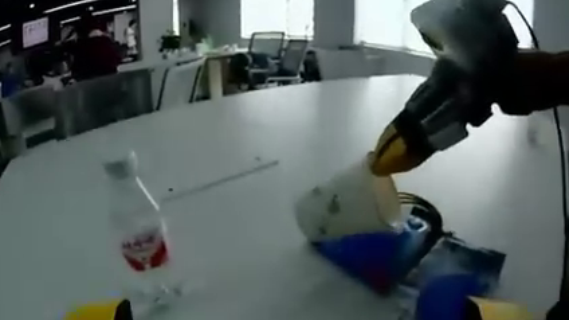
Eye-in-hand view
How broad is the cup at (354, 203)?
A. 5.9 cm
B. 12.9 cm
A
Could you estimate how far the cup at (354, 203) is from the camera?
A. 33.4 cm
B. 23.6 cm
B
